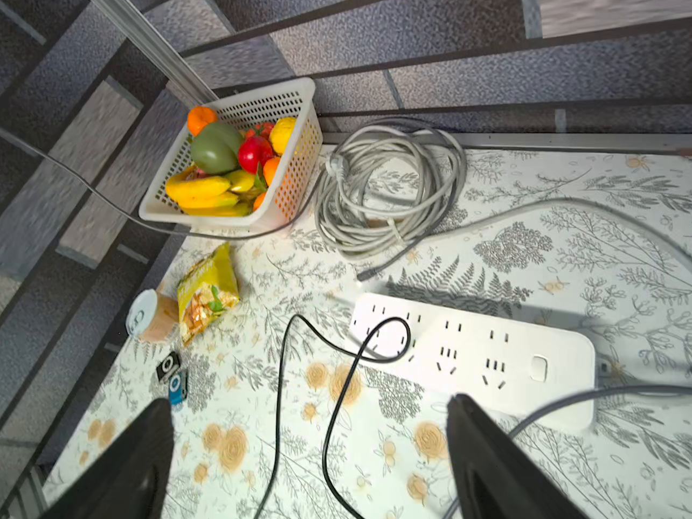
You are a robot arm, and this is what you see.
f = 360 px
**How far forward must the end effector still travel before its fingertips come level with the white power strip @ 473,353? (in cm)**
about 19.0 cm

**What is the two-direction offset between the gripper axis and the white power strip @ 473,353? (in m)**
0.157 m right / 0.180 m down

